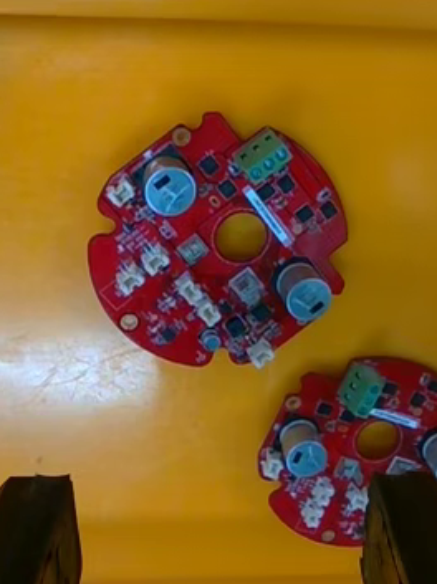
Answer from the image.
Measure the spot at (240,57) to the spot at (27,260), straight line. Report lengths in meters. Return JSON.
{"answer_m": 0.106}
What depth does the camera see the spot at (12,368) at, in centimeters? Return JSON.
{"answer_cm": 26.4}
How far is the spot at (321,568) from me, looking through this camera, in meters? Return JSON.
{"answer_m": 0.334}
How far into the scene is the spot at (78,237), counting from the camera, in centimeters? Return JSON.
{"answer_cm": 23.5}
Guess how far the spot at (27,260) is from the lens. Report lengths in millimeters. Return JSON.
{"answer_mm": 239}
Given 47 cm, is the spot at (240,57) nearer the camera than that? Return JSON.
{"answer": true}
